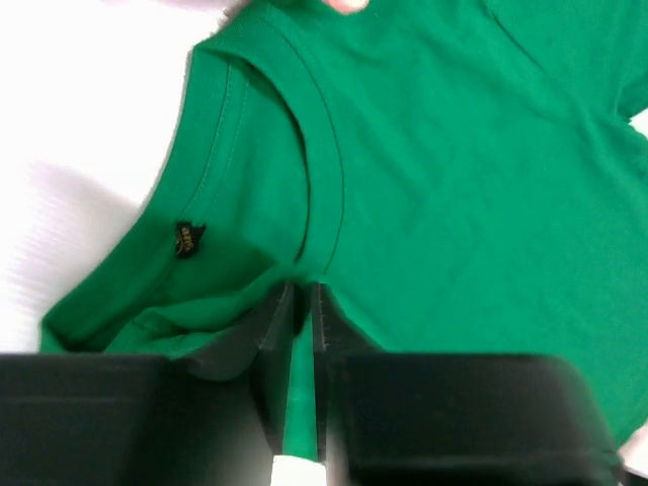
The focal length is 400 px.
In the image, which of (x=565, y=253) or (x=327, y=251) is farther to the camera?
(x=565, y=253)

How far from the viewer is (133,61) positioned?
0.473 feet

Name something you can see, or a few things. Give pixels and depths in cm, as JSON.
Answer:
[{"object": "neckband", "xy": [319, 172], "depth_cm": 18.7}]

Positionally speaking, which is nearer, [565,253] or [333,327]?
[333,327]

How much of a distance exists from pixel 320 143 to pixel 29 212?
12.1cm

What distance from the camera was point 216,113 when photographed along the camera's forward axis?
158 mm

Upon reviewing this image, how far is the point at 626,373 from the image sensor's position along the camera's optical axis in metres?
0.406

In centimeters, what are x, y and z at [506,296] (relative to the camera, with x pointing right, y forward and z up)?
(13.7, 28.4, -3.5)

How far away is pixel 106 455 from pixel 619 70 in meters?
0.317

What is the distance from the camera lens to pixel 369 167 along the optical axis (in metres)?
0.201

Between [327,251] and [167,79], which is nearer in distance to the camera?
[167,79]

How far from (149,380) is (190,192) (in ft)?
0.449

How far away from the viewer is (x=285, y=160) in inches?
7.08

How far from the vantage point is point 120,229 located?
16.6 centimetres

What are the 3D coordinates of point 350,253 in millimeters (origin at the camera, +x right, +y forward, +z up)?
(19, 216, -4)

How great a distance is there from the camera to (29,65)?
0.134m

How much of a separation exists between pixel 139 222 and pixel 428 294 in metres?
0.175

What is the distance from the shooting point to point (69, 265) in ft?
0.541
